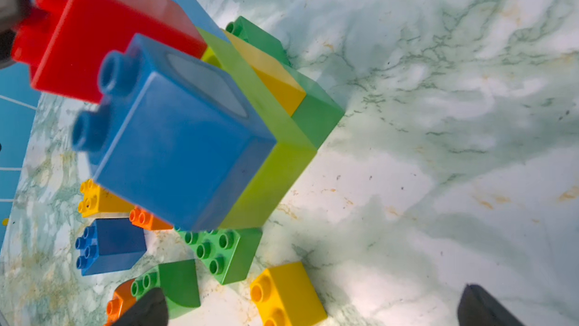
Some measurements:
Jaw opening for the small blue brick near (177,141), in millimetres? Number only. 41
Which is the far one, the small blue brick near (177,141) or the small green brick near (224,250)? small green brick
